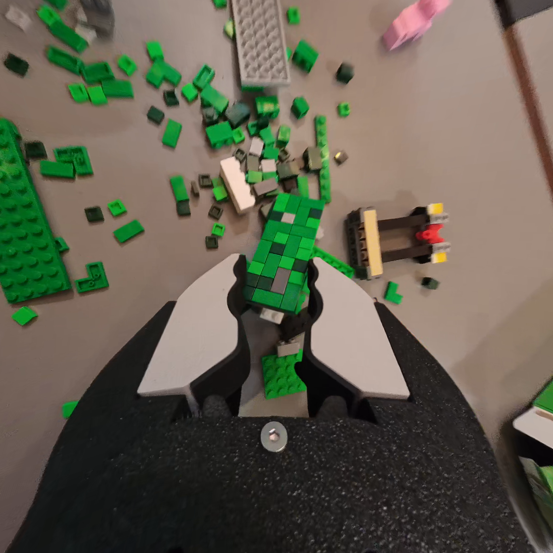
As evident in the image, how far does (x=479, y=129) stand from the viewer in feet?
0.72

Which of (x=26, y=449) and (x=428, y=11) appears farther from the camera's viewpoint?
(x=428, y=11)

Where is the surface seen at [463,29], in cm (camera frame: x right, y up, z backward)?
(16.8, 22.1, -20.8)

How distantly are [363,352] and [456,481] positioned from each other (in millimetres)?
32

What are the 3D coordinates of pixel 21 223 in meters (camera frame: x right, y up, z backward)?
(-0.144, 0.030, -0.130)

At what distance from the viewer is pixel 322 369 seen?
68 mm

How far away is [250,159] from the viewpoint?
0.16 m

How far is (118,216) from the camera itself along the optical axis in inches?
5.82

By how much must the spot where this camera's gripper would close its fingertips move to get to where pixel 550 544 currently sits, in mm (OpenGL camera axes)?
(307, -311, -118)

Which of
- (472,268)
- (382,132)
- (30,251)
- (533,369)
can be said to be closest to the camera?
(30,251)

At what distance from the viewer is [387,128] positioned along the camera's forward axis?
0.19 meters

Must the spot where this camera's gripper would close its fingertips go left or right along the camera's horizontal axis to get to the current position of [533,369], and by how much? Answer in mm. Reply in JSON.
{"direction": "right", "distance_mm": 274}

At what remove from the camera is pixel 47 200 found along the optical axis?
0.452ft

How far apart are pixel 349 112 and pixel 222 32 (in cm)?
10.5

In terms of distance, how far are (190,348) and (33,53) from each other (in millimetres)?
198

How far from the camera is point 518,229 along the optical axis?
23.6cm

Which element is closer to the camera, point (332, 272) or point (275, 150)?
point (332, 272)

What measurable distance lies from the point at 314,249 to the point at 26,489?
0.24 metres

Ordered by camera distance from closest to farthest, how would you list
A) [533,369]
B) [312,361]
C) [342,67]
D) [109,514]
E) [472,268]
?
[109,514]
[312,361]
[342,67]
[472,268]
[533,369]

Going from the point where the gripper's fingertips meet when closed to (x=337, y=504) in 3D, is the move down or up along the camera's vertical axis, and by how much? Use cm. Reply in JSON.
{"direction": "down", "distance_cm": 5.0}

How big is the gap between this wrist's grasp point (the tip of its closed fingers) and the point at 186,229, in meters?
0.07

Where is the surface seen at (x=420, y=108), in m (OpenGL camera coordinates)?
(0.125, 0.146, -0.201)

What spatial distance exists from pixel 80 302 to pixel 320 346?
15.3 centimetres

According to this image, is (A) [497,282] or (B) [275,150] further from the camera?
(A) [497,282]

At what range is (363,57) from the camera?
18.6 cm

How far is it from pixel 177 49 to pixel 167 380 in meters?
0.20

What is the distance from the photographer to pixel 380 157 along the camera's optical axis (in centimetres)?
19.4
